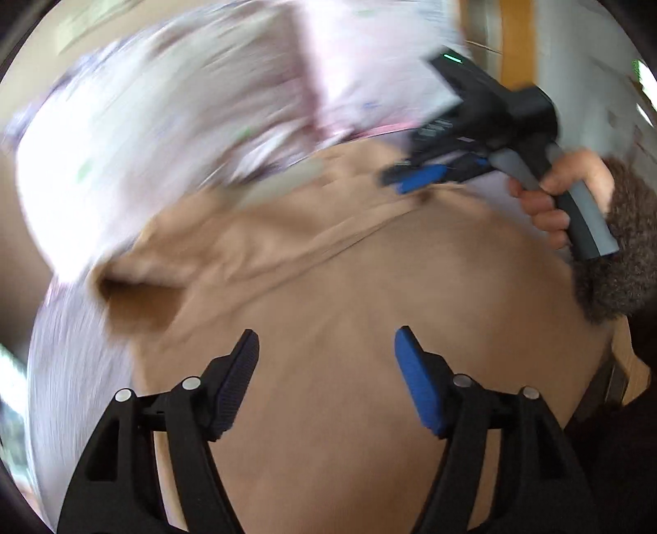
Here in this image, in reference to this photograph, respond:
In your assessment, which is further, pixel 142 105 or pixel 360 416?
pixel 142 105

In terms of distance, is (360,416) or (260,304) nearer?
(360,416)

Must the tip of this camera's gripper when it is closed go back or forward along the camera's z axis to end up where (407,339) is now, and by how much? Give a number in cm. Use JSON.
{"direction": "back", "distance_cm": 3.2}

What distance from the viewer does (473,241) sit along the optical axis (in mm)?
210

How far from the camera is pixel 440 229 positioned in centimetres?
22.8

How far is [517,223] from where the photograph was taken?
0.220 m

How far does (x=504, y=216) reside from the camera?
23.1 centimetres

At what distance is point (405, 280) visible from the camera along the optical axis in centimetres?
19.2

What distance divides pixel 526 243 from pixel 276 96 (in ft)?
1.270

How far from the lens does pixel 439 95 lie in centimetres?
41.6

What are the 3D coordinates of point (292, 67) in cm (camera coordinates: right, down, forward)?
(-5.5, -33.3, 31.6)

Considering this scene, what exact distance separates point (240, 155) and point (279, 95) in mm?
117

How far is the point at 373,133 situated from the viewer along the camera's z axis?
1.464ft

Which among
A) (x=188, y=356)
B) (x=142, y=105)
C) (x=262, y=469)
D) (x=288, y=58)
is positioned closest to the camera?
(x=262, y=469)

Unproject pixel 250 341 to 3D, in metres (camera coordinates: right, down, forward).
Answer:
(-0.033, 0.031, 0.103)

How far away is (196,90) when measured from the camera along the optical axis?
24.1 cm

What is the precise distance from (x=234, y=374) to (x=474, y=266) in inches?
7.77

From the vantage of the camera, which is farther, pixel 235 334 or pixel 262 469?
pixel 235 334

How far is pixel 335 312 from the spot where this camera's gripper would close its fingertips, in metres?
0.051

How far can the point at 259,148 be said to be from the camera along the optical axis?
33.7cm

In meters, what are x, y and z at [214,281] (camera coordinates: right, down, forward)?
(-0.100, 0.011, 0.213)

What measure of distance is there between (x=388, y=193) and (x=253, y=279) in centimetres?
17.9

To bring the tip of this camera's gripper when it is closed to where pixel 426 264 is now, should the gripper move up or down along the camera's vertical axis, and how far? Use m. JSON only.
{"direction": "up", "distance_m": 0.039}

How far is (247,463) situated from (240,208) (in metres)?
0.274

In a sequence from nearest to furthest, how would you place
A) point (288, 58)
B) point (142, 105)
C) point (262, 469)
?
point (262, 469)
point (142, 105)
point (288, 58)

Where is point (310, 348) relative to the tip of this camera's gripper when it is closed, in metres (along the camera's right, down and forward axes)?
(-0.010, 0.017, 0.032)

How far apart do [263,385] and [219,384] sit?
0.270ft
